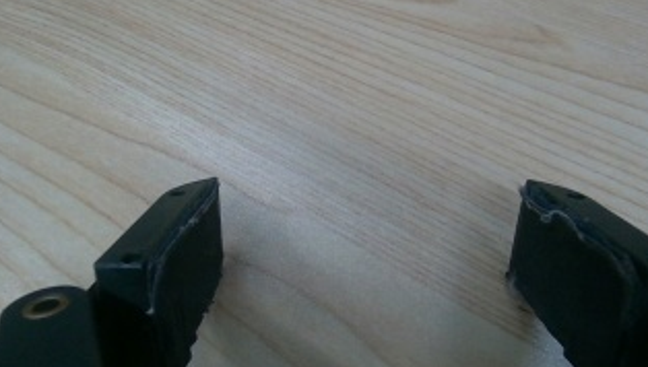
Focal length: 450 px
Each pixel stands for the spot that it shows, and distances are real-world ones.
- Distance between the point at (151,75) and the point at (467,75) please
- 9.5 cm.
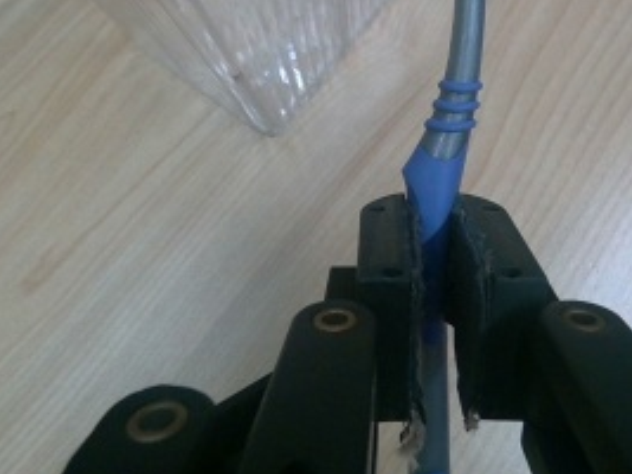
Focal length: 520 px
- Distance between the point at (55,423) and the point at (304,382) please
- 17.2 cm.
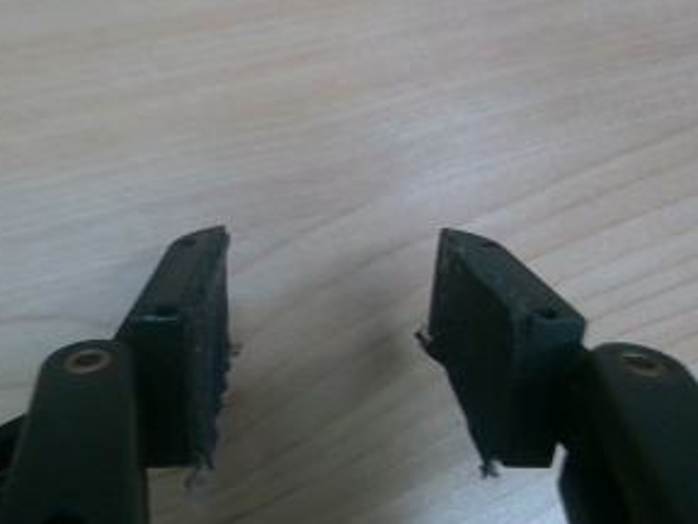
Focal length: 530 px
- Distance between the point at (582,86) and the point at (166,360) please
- 13.9 cm.
